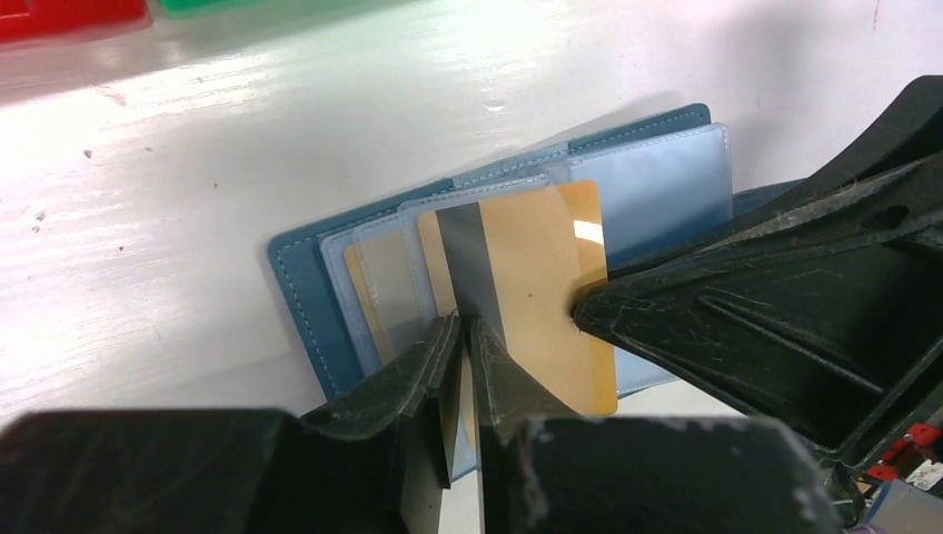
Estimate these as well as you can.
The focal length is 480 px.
Input: With the camera turning leftward, would whatever is at the centre of the current view leave the shot later or earlier than the card holder located at (x=295, y=278)? Answer in JSON.
Output: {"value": "earlier"}
Input: For the slowest grab of the card holder located at (x=295, y=278), should the gripper parked at the left or right edge of the picture be used? Answer in JSON.
Output: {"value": "right"}
